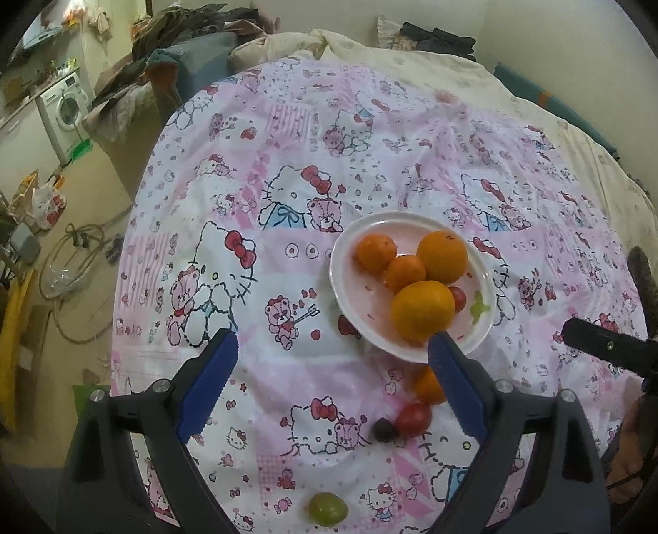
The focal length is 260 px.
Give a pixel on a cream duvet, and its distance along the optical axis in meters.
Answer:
[422, 65], 0.861 meters

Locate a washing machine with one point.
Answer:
[66, 106]

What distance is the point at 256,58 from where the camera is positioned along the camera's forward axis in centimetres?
55.9

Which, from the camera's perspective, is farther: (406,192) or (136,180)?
(136,180)

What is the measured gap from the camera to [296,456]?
16.6 centimetres

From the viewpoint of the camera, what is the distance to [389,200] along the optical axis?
33.4cm

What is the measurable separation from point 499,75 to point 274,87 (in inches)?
53.75

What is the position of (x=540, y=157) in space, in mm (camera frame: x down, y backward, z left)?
(-321, -515, -626)

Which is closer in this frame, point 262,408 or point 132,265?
point 262,408

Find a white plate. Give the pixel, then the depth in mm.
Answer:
[482, 335], 225 mm

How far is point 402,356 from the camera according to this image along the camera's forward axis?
20.9 cm

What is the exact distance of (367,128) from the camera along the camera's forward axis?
1.428 feet

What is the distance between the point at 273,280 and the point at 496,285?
11.02 inches

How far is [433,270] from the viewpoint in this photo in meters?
0.264

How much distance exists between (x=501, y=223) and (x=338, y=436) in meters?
0.379

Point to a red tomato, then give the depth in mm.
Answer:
(414,420), 182 mm

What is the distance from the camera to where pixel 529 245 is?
31.5 centimetres

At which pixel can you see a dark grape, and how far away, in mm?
(384, 429), 187 mm

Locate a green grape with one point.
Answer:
(328, 509)

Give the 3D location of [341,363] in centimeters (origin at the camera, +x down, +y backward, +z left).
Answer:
(8.8, -22.3, -1.1)

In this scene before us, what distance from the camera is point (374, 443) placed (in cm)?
18.6

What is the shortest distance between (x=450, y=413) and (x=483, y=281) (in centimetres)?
16.1
